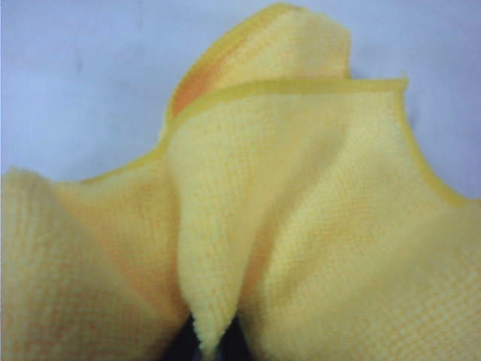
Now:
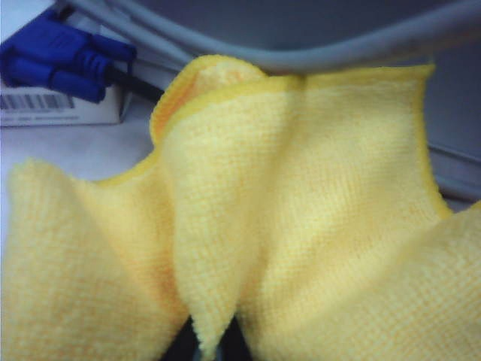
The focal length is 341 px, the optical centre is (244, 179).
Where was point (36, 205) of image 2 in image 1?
moved
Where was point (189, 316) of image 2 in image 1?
moved
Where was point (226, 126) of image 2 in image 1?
moved
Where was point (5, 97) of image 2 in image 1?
out of view
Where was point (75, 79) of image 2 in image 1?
out of view
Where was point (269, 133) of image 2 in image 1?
moved
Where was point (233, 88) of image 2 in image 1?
moved
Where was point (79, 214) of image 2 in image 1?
moved
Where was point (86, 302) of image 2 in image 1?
moved
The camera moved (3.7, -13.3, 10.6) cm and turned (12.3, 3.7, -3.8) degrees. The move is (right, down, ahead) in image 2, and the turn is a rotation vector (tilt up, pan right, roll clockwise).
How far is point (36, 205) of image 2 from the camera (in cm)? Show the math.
Match in image 1: it moved, so can't triangulate
Depth ≈ 8.9 cm
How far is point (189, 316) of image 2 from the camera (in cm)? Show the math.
Match in image 1: it moved, so can't triangulate
Depth ≈ 9.4 cm
